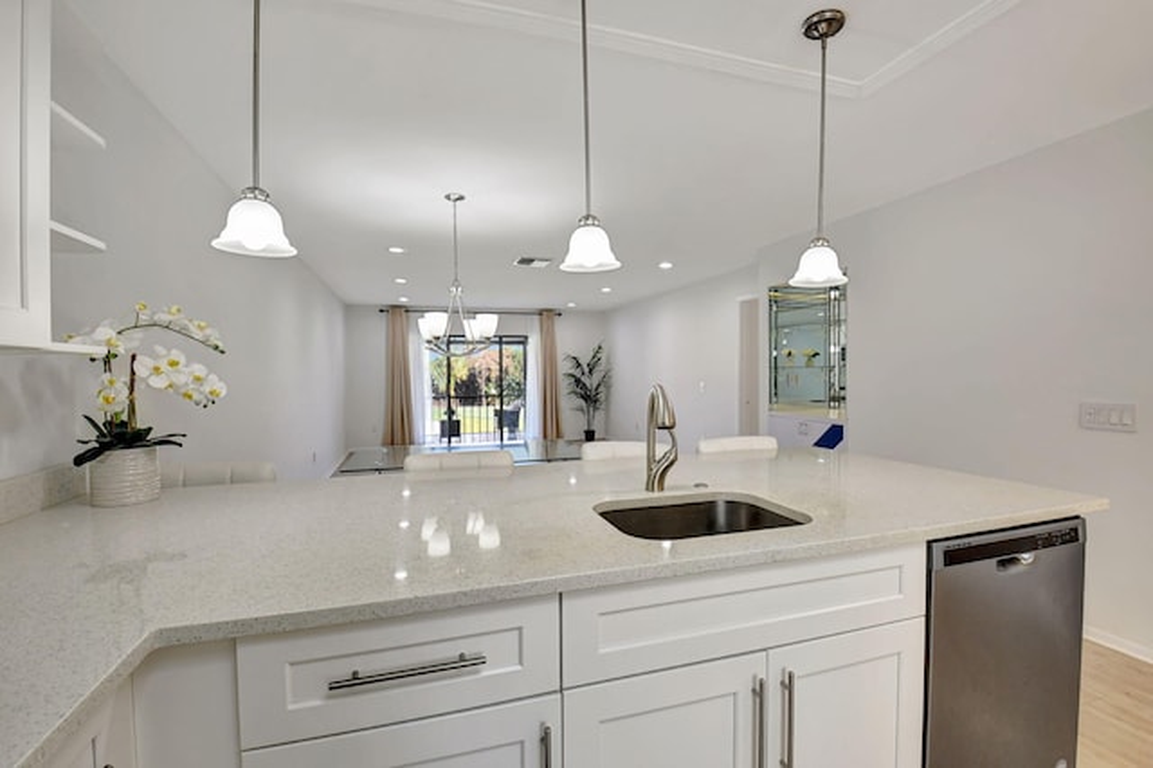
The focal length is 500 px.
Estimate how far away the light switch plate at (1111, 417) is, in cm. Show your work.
Edges: (1078, 416), (1136, 418)
Physical size ≈ 27.6 cm
Apparent size = √((1136 − 1078)² + (418 − 416)²) = 58 px
Depth = focal length × physical size / apparent size = 500 × 27.6 / 58 = 237.9 cm
